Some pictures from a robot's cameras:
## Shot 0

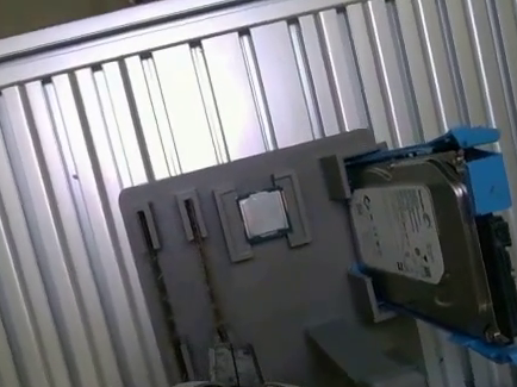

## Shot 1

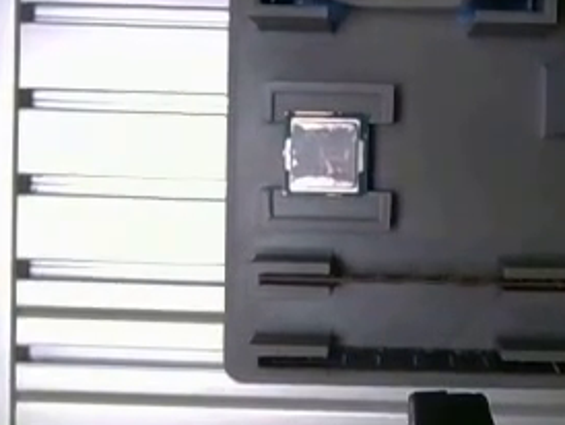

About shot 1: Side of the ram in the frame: right.
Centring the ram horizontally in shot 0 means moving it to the right.
